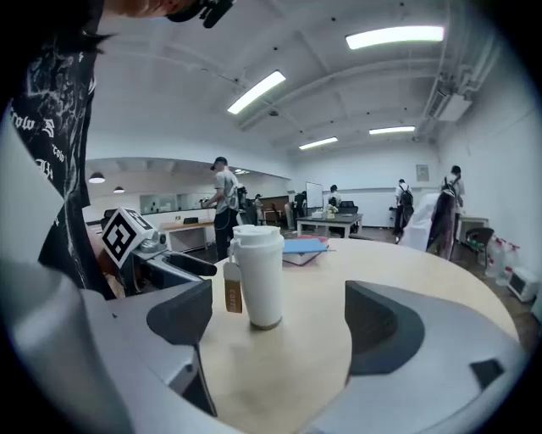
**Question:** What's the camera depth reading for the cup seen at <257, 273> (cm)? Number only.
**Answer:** 18

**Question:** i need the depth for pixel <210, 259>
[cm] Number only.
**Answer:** 235

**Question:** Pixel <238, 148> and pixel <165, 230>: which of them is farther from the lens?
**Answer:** pixel <238, 148>

